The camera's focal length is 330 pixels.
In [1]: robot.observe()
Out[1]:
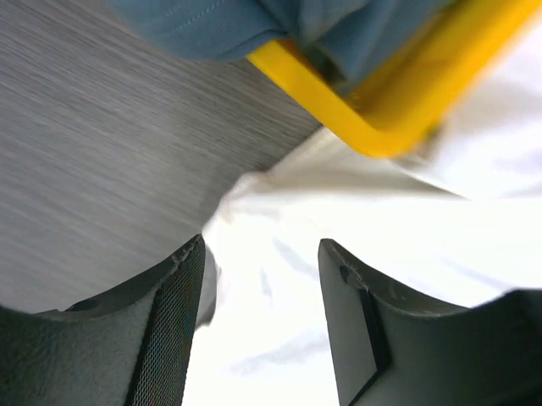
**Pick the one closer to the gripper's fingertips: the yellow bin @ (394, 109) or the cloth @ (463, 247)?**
The yellow bin.

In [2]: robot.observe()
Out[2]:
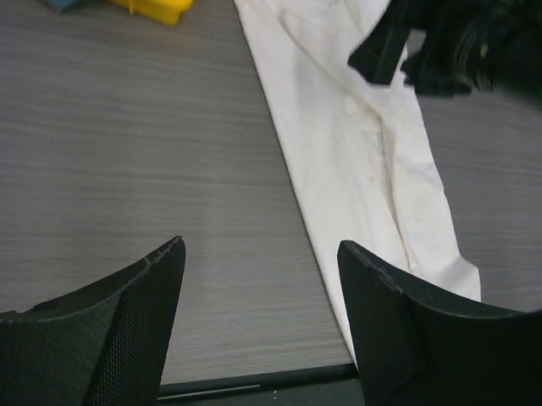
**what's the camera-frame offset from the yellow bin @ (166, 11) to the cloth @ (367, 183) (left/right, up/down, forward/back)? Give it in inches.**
10.2 inches to the right; 7.7 inches down; 3.4 inches forward.

